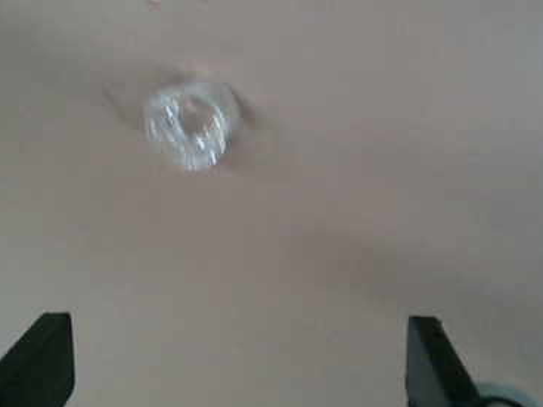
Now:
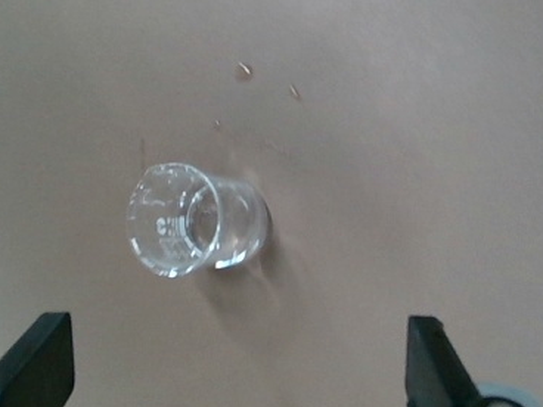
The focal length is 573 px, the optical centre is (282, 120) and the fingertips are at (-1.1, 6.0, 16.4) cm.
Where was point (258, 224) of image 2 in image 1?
[231, 101]
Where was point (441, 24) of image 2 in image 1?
out of view
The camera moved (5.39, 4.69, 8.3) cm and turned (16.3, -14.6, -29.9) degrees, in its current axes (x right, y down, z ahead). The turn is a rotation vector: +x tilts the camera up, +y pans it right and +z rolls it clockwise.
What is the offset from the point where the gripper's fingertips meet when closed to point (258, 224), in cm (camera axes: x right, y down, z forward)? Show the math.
Match in image 1: (231, 101)
Lens distortion: small
Corrected for the turn = (231, 101) rotated by (-16.3, 14.6, 29.9) degrees = (347, 276)
Parallax in x = 347 - 258 = 89 px
Pixels from centre = 347 - 282 = 65 px
Depth = (focal length * move right - pixels from centre * move ahead) / parallax = (573 * 5.39 - 65 * 8.3) / 89 = (3088.47 - 539.5) / 89 = 2548.97 / 89 = 28.6 cm
Right of the camera = (x - centre x) * depth / focal length = (258 - 282) * 28.6 / 573 = -1.2 cm
Down from the camera = (y - centre y) * depth / focal length = (224 - 120) * 28.6 / 573 = 5.2 cm
From the fingertips = (right, down, depth) - fingertips = (-1.2, 5.2, 28.6) - (-1.1, 6.0, 16.4) = (-0.1, -0.8, 12.2) cm
Between the fingers? no
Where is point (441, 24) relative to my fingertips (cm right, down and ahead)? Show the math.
Match in image 1: out of view, so can't triangulate
Depth: about 28.4 cm
Right of the camera = (x - centre x) * depth / focal length = (441 - 282) * 28.4 / 573 = 7.9 cm
Down from the camera = (y - centre y) * depth / focal length = (24 - 120) * 28.4 / 573 = -4.8 cm
From the fingertips = (right, down, depth) - fingertips = (7.9, -4.8, 28.4) - (-1.1, 6.0, 16.4) = (9.0, -10.8, 12.0) cm
Between the fingers? no
